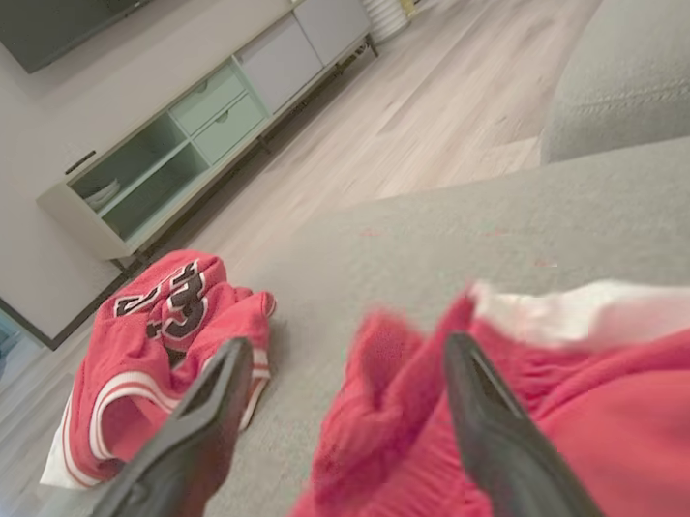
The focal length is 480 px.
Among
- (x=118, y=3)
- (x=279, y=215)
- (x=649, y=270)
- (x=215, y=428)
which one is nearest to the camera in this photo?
(x=215, y=428)

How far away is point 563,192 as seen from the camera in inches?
10.81

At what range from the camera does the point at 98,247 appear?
2.06m

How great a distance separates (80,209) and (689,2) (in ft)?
6.47

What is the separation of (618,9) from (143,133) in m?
2.06

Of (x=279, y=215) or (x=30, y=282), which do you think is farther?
(x=30, y=282)

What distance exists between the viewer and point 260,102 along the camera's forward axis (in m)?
2.42

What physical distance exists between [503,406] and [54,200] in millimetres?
2200

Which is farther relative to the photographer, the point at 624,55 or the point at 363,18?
the point at 363,18

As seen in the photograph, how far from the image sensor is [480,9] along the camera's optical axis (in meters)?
2.52

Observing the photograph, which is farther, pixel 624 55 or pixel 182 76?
pixel 182 76

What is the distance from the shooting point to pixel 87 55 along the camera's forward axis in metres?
2.19

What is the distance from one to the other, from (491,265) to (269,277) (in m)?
0.21

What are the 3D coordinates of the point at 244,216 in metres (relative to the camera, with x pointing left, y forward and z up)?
(0.411, 1.975, 0.166)

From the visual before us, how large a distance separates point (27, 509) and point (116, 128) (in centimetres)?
171.1

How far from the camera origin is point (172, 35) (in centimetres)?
248.7

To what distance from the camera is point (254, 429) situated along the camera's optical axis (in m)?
0.25

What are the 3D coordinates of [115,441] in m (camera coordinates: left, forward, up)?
(0.130, 0.258, -0.103)

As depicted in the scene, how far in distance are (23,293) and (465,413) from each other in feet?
7.66

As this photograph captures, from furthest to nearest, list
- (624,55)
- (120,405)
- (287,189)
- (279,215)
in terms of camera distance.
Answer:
(287,189)
(279,215)
(624,55)
(120,405)

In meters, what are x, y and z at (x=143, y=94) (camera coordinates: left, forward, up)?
(0.963, 2.362, 0.782)

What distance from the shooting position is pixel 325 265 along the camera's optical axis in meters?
0.36

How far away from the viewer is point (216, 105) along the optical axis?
2.26 metres
